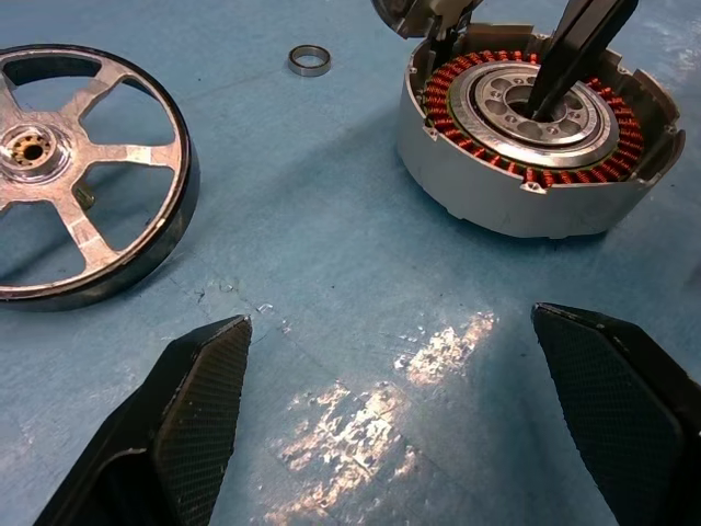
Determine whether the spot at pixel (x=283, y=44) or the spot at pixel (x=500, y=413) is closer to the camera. the spot at pixel (x=500, y=413)
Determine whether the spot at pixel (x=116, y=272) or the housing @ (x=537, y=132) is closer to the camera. the spot at pixel (x=116, y=272)
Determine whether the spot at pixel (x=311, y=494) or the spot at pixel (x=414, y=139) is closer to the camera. the spot at pixel (x=311, y=494)
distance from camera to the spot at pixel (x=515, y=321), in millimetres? 131 mm
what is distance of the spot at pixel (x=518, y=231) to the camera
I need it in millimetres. 133 mm
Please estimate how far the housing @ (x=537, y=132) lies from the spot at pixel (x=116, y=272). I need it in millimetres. 131 mm
